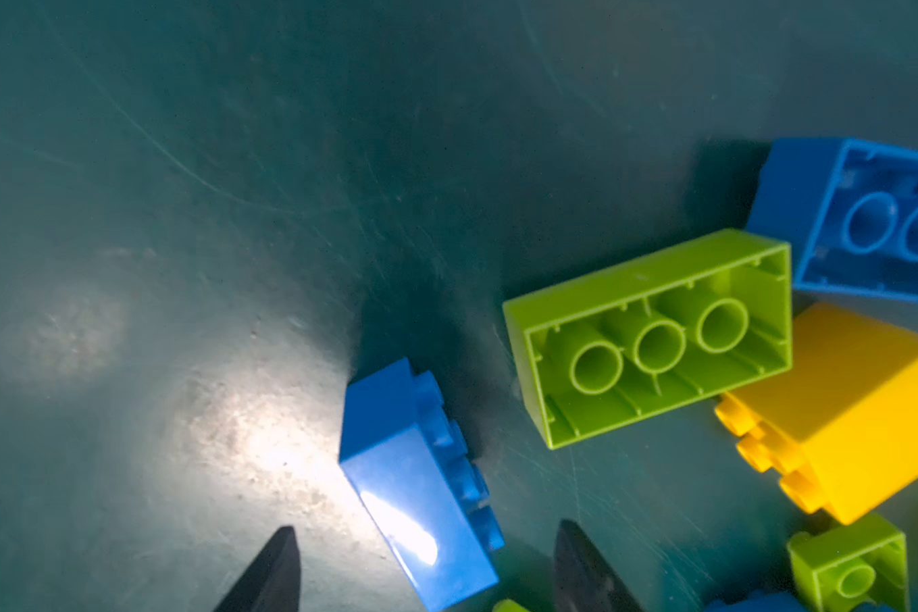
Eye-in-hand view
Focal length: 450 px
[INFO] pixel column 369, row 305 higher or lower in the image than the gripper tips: Higher.
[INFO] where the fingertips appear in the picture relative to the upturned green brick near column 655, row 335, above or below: Below.
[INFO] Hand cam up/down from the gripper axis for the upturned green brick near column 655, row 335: Up.
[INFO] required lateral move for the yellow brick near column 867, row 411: Right.
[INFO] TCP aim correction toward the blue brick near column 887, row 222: Right by 11.1 centimetres and up by 5.0 centimetres.
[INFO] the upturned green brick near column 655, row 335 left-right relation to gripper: Right.
